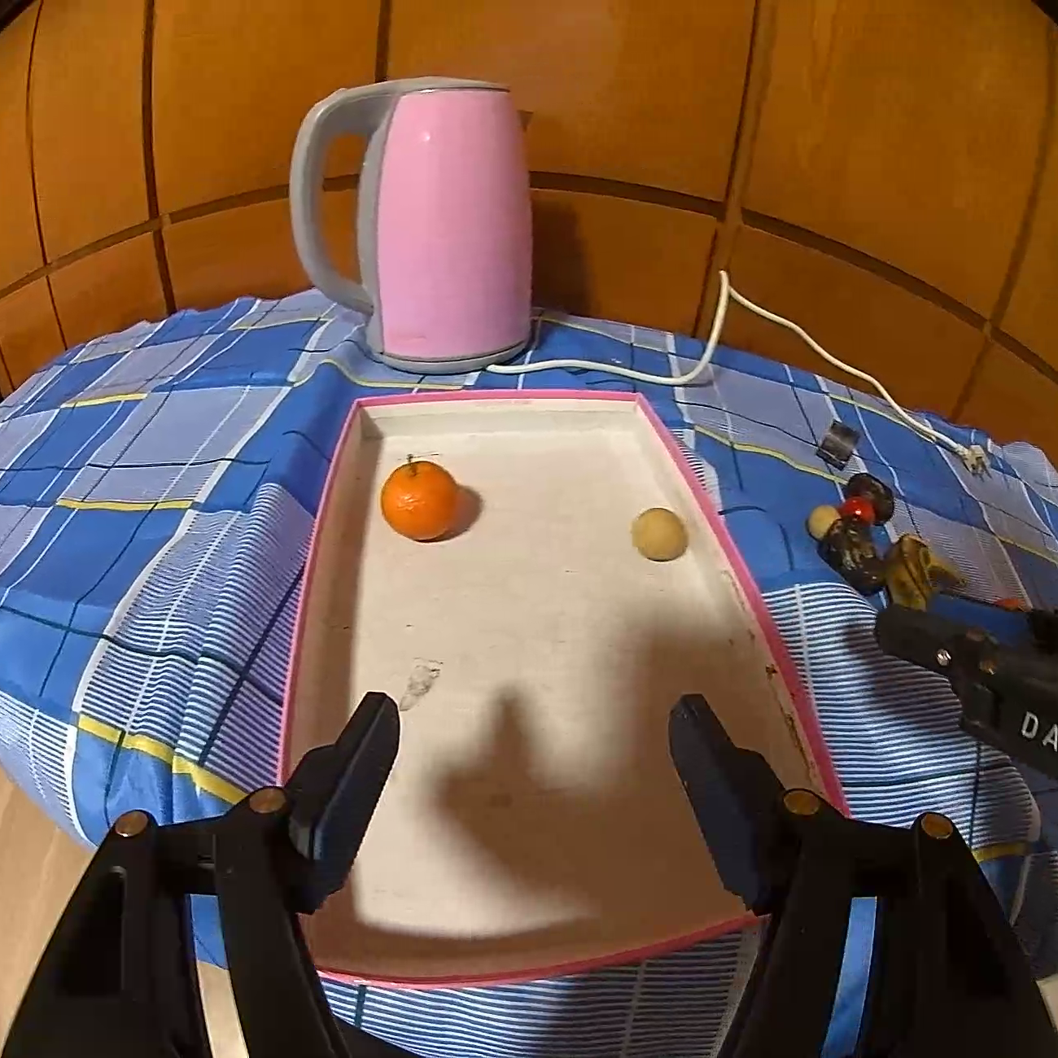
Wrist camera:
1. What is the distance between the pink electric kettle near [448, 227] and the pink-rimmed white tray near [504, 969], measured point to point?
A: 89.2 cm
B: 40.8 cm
B
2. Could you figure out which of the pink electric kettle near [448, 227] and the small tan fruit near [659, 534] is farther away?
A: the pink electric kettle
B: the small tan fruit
A
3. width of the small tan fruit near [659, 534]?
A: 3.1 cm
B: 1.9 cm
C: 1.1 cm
A
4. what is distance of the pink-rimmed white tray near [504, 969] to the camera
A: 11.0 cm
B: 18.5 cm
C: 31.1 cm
A
